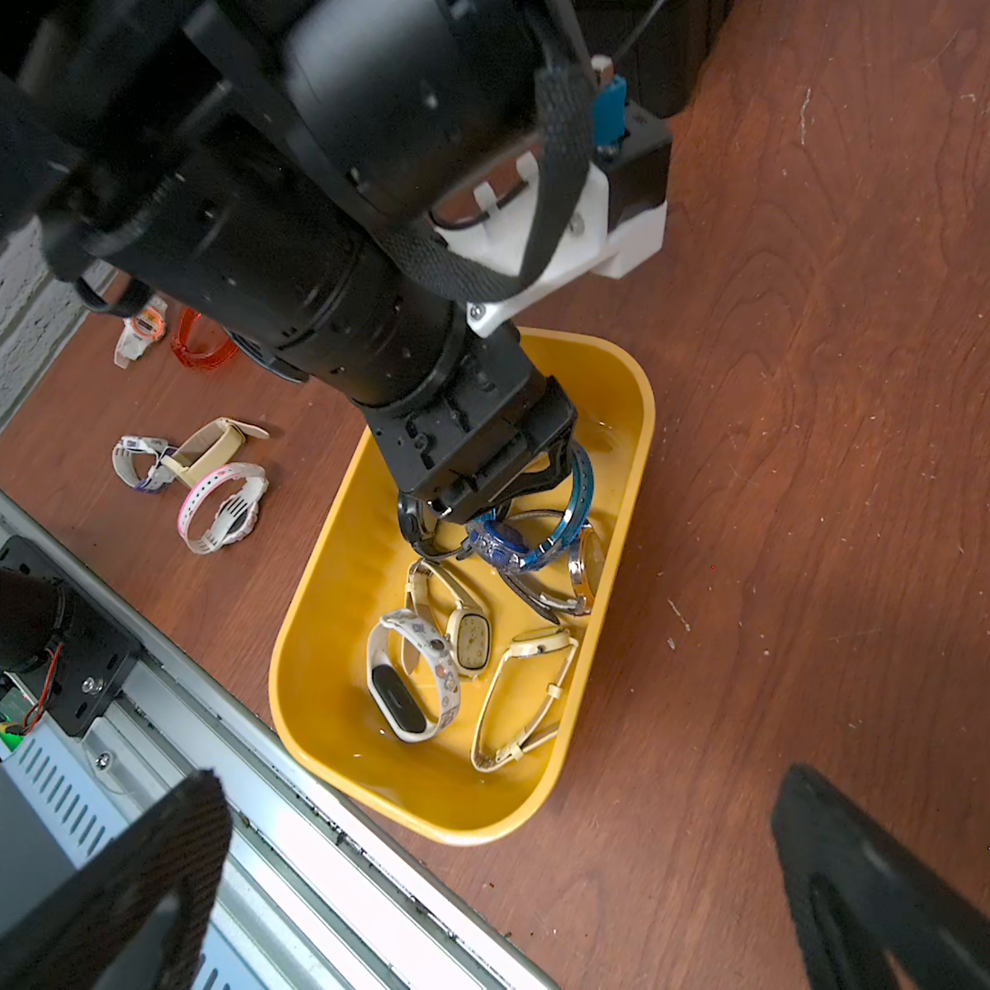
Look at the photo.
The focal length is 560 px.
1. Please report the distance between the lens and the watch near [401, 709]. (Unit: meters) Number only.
0.307
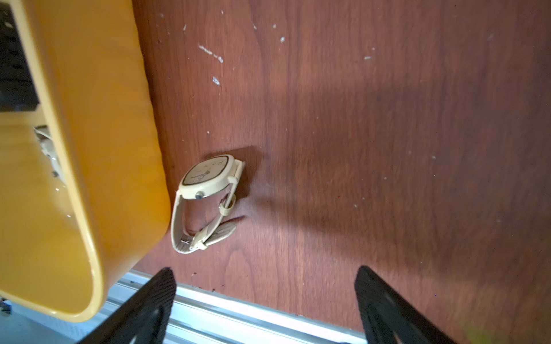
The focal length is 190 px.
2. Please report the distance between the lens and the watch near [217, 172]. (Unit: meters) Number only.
0.111
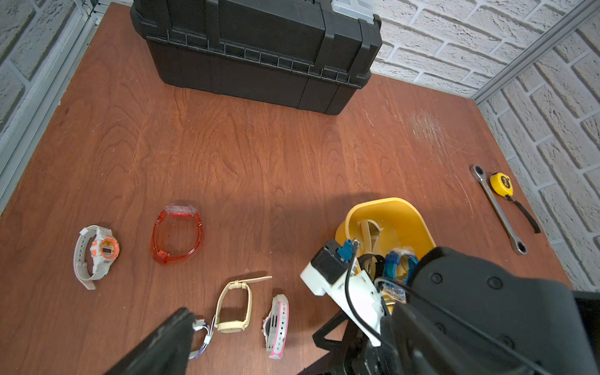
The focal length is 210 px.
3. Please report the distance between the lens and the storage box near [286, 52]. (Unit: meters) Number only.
0.367
